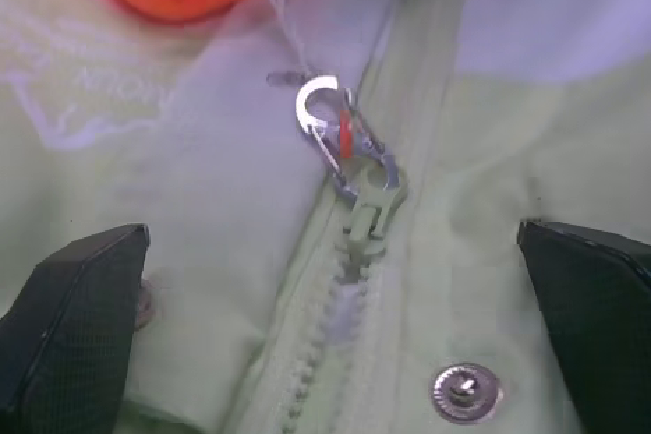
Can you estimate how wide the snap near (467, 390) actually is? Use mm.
11 mm
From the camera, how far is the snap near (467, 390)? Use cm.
9.0 cm
